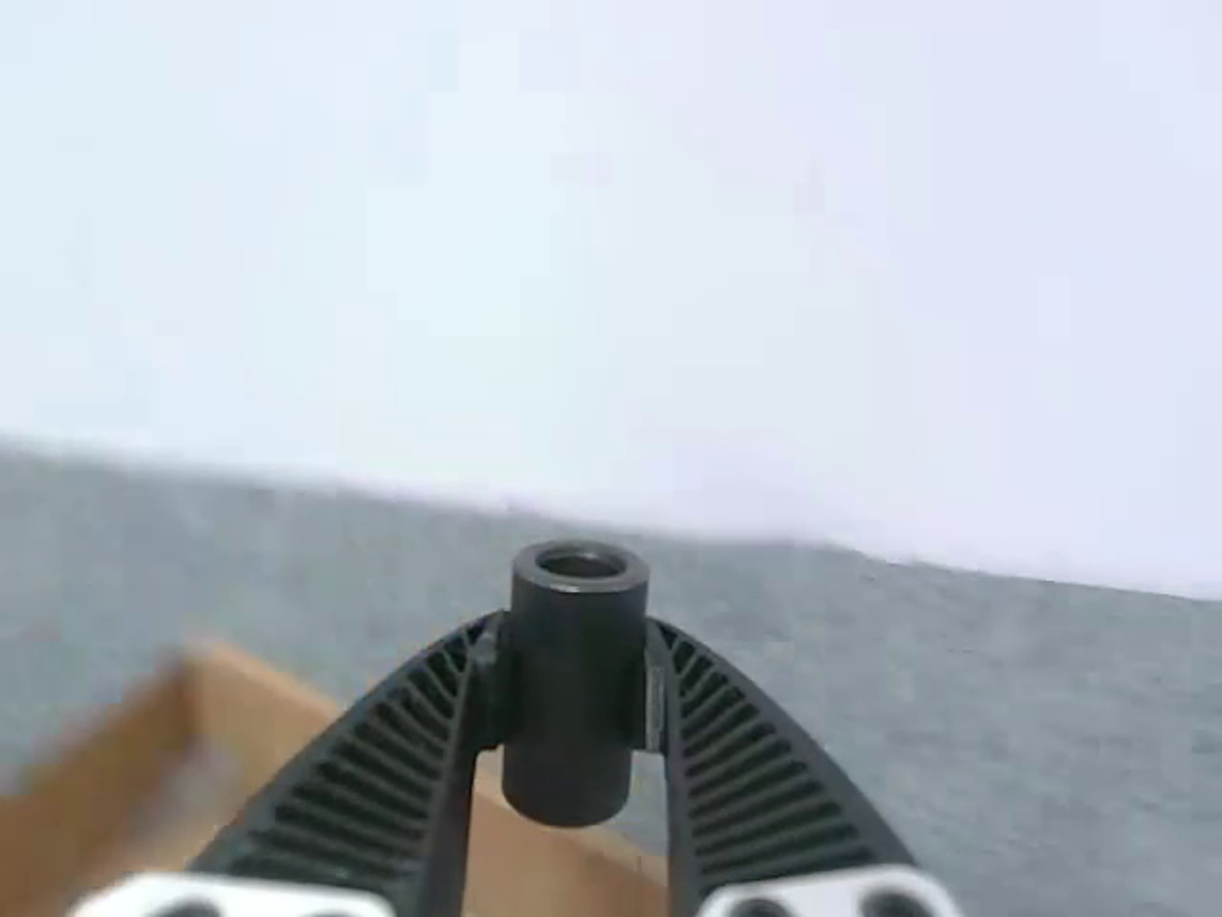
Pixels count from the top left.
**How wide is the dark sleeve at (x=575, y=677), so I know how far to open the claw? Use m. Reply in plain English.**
The dark sleeve at (x=575, y=677) measures 0.019 m across.

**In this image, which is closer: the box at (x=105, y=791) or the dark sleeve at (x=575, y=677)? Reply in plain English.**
In the comparison between the box at (x=105, y=791) and the dark sleeve at (x=575, y=677), the closer to the camera is the dark sleeve.

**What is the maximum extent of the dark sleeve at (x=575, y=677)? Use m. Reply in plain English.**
The span of the dark sleeve at (x=575, y=677) along its longest direction is 0.039 m.

